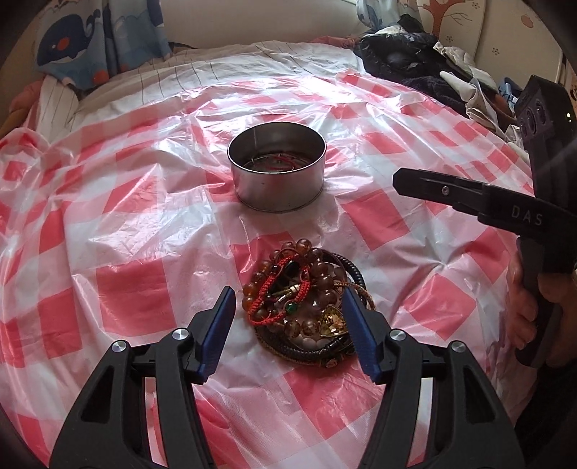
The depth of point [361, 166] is 24.5 centimeters.
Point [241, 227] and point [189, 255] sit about 5.4 centimeters from each other.
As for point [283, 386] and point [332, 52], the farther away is point [332, 52].
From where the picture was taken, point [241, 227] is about 19.3 centimeters away.
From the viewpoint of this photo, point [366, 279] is 17.3 centimeters away.
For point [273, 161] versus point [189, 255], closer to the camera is point [189, 255].
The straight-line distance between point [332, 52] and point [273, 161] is 87.9 centimeters.
